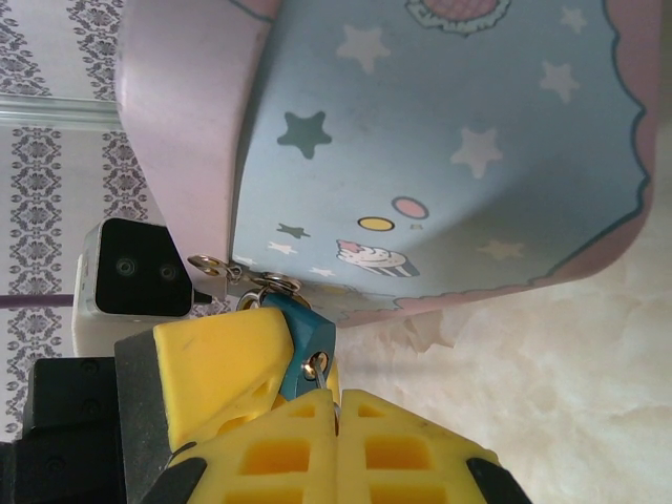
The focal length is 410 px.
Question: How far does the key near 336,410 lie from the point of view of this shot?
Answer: Approximately 3.2 inches

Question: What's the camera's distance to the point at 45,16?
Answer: Approximately 21.5 inches

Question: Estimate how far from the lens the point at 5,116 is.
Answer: Approximately 26.9 inches

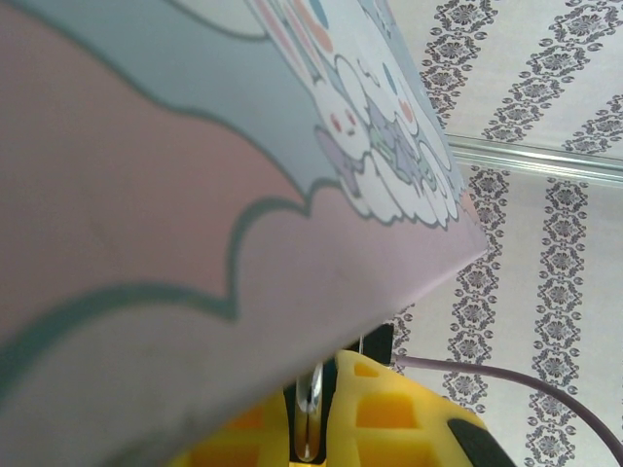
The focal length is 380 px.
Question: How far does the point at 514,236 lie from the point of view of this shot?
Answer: Approximately 26.7 inches

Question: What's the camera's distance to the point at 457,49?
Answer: Approximately 20.3 inches

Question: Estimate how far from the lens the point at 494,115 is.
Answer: Approximately 24.9 inches

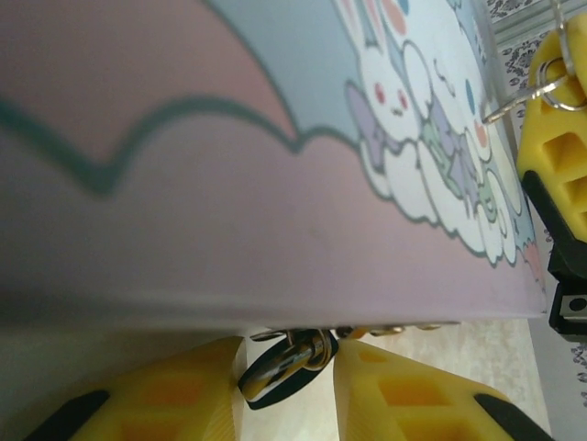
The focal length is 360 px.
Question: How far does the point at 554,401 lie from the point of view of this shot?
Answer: Approximately 20.7 inches

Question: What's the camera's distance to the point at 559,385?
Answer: Approximately 20.7 inches

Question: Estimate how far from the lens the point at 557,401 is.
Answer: Approximately 20.6 inches

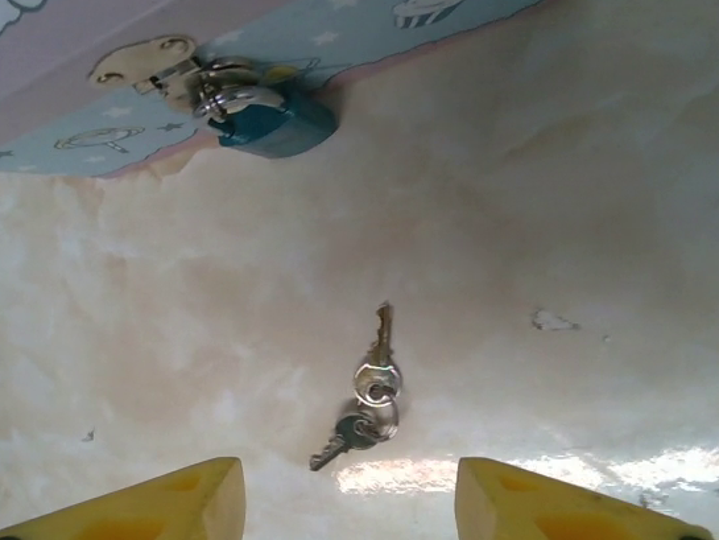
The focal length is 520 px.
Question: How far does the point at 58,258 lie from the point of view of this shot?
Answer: Approximately 7.7 inches

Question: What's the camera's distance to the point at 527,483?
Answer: Approximately 3.1 inches

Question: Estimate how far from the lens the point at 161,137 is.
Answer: Approximately 5.9 inches

